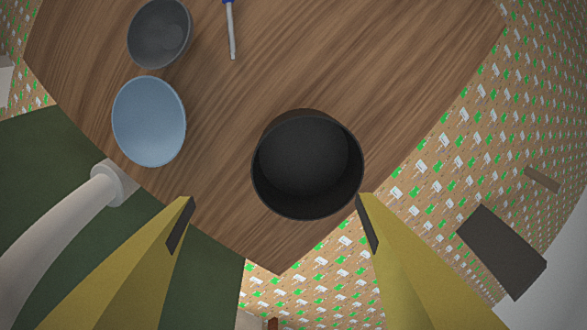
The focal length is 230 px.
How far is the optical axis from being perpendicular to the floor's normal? about 69°
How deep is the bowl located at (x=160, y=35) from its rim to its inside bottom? about 0.046 m
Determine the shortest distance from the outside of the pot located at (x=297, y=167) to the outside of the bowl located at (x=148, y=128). about 0.099 m
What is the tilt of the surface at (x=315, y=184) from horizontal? about 0°
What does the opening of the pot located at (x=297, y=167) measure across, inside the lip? about 0.133 m
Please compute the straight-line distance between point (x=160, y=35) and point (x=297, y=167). about 0.289 m
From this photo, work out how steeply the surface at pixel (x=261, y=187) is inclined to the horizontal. about 89°
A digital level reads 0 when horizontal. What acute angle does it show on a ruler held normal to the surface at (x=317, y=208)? about 1°
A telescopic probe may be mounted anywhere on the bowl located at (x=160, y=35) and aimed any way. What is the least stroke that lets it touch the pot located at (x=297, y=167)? about 0.147 m
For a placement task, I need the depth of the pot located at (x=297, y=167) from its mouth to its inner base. about 0.065 m
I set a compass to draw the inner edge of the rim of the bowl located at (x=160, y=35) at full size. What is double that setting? about 0.095 m
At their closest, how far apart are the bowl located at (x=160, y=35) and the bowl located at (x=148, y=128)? about 0.009 m
